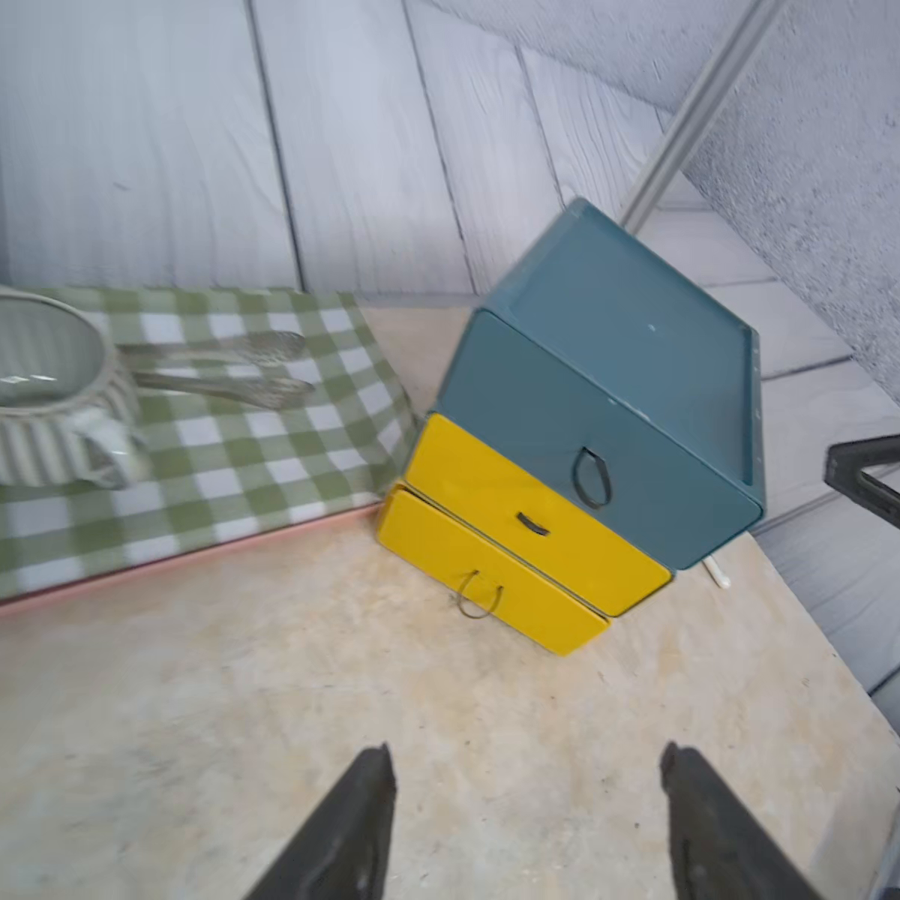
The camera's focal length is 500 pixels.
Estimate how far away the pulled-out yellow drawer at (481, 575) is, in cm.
38.2
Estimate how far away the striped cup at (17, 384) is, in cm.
28.0
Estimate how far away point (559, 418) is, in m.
0.275
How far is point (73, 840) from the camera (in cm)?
24.5
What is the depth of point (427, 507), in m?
0.359
